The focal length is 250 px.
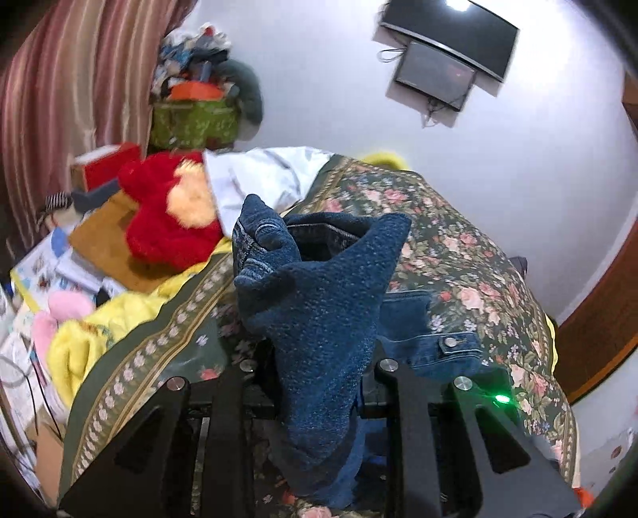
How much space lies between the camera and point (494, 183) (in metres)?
1.174

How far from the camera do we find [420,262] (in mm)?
489

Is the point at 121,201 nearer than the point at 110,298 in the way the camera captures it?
No

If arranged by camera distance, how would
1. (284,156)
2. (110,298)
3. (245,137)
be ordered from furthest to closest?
(245,137) → (284,156) → (110,298)

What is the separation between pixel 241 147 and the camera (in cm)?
153.7

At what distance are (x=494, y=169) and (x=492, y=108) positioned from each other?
1.239ft

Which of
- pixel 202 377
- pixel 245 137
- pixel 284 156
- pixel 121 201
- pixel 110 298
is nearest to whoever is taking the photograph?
pixel 202 377

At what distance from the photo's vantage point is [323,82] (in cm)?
117.1

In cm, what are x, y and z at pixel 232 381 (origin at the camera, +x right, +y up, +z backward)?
(-2.9, -4.1, -6.9)

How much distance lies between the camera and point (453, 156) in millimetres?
1197

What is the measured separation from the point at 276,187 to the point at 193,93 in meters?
0.939

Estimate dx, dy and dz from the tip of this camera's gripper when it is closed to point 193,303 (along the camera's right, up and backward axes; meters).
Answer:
(-0.143, -0.019, -0.119)

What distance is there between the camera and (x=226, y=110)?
3.967 ft

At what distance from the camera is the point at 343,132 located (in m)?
1.327

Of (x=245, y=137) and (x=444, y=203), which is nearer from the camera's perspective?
(x=444, y=203)

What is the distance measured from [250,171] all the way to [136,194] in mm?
259

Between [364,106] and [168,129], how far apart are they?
114.0cm

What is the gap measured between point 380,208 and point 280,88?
1.201 m

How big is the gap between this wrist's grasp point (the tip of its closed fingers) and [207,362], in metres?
0.148

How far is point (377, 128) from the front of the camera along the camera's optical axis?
1.257 meters

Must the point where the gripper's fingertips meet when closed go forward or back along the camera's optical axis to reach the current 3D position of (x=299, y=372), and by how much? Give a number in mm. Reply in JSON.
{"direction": "back", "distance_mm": 63}

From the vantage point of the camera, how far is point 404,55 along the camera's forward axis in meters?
0.905

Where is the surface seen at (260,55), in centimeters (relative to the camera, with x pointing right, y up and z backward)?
(-37.1, 127.1, -113.0)

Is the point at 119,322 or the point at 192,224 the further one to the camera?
the point at 192,224

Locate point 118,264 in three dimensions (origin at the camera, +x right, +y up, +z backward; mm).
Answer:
(-373, -15, -342)

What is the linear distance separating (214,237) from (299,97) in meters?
1.264

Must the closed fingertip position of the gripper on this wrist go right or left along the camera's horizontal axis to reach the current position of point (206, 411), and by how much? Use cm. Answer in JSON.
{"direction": "left", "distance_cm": 3.5}
